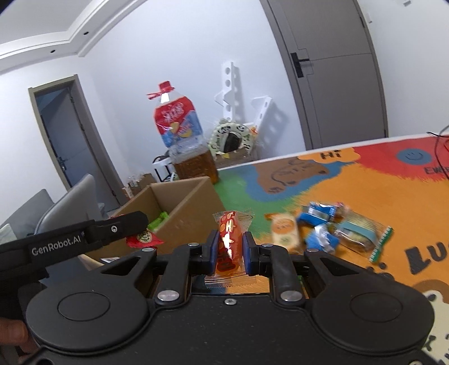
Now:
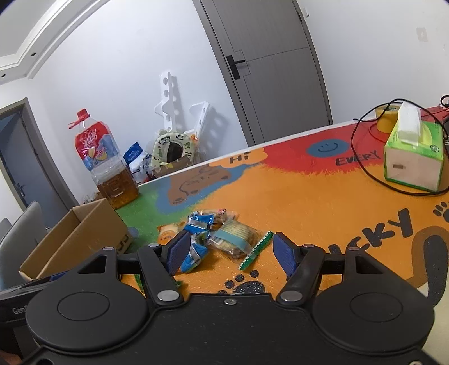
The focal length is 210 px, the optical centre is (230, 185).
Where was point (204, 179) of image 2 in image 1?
[298, 171]
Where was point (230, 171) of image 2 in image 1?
[325, 166]
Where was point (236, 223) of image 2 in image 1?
[360, 217]
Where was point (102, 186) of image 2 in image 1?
[180, 165]
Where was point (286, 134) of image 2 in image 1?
[343, 139]
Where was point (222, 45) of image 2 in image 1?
[287, 42]
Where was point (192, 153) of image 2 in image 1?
[251, 146]
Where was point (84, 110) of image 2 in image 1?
[167, 82]
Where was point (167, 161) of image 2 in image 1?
[224, 150]
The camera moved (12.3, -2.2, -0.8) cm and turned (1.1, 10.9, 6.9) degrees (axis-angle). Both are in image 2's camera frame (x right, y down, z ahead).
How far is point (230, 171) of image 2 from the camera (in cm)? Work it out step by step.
Match in image 1: (325, 166)
Lens distortion: too large to triangulate
Estimated depth ≈ 47.6 cm
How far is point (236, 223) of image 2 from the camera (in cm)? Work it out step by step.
Match in image 1: (360, 217)
Lens distortion: too large to triangulate
Estimated depth ≈ 27.5 cm
